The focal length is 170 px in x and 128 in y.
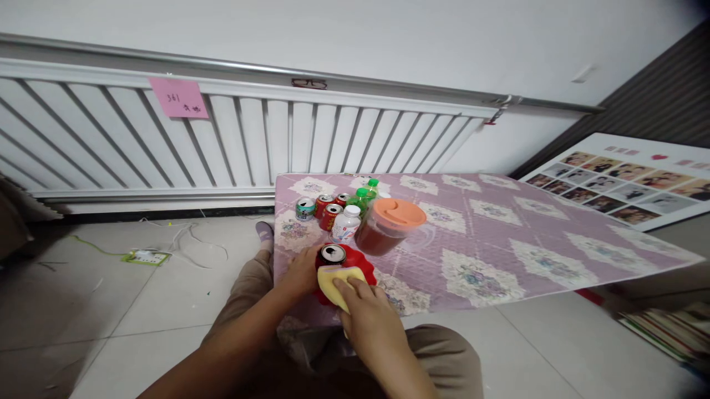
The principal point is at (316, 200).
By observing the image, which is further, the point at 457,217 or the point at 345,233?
the point at 457,217

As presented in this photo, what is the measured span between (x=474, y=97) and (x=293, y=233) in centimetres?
118.4

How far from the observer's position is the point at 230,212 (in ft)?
4.000

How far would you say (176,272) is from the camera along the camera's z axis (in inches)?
34.56

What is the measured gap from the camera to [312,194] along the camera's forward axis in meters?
0.773

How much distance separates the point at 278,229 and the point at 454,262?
1.818ft

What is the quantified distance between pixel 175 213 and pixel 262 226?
2.045 ft

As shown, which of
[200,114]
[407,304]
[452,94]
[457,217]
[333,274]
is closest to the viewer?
[333,274]

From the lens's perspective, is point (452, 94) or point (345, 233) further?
point (452, 94)

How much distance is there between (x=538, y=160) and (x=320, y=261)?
73.46 inches

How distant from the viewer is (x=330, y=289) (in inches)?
12.17

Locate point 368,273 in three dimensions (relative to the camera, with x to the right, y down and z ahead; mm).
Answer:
(126, 238, 426)

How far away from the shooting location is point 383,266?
1.587ft

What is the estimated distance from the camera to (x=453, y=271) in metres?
0.490

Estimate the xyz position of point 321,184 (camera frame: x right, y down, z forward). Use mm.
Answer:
(26, -104, 854)

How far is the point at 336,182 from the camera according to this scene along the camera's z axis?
896 mm

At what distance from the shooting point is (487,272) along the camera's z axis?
0.503 metres

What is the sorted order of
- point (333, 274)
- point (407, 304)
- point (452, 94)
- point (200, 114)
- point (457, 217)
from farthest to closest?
point (452, 94)
point (457, 217)
point (200, 114)
point (407, 304)
point (333, 274)

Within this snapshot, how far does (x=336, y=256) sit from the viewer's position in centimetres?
38.2

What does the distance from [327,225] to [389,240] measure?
7.23 inches

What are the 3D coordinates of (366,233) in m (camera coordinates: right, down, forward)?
(0.139, 0.122, 0.481)

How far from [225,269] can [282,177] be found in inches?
29.28
